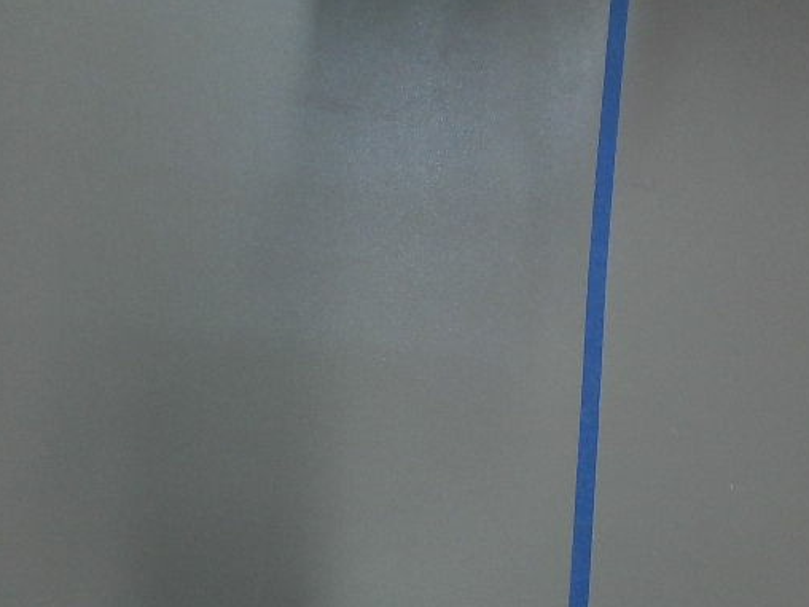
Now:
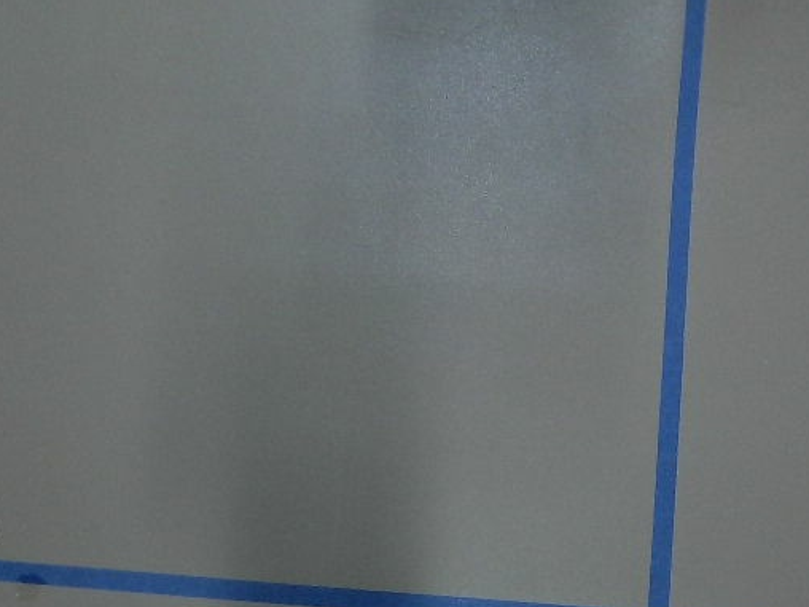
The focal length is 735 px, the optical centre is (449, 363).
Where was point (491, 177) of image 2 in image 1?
[418, 248]
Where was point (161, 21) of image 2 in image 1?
[91, 82]
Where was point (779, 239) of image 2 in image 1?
[686, 315]
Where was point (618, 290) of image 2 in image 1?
[538, 360]
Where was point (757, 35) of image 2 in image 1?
[666, 125]
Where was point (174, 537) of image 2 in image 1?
[87, 606]
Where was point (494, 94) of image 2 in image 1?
[422, 169]
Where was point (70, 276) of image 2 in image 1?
out of view
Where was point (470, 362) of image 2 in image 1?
[395, 428]
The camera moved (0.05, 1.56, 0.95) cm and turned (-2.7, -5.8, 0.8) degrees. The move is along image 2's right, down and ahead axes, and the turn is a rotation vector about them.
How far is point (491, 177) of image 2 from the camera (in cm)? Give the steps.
In image 1: (418, 248)
Lens distortion: small
With the camera's turn undone = (418, 248) rotated by (2.7, 5.8, -0.8) degrees = (491, 212)
Parallax in y = 212 - 177 = 35 px
Pixels from centre = 212 - 363 = -151 px
Depth = (focal length * move down - pixels from centre * move ahead) / parallax = (735 * 1.56 - (-151) * 0.95) / 35 = (1146.6 - (-143.45)) / 35 = 1290.05 / 35 = 36.9 cm
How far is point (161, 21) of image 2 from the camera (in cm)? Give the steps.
In image 1: (91, 82)
Lens distortion: small
With the camera's turn undone = (91, 82) rotated by (2.7, 5.8, -0.8) degrees = (169, 59)
Parallax in y = 59 - 21 = 38 px
Pixels from centre = 59 - 363 = -304 px
Depth = (focal length * move down - pixels from centre * move ahead) / parallax = (735 * 1.56 - (-304) * 0.95) / 38 = (1146.6 - (-288.8)) / 38 = 1435.4 / 38 = 37.8 cm
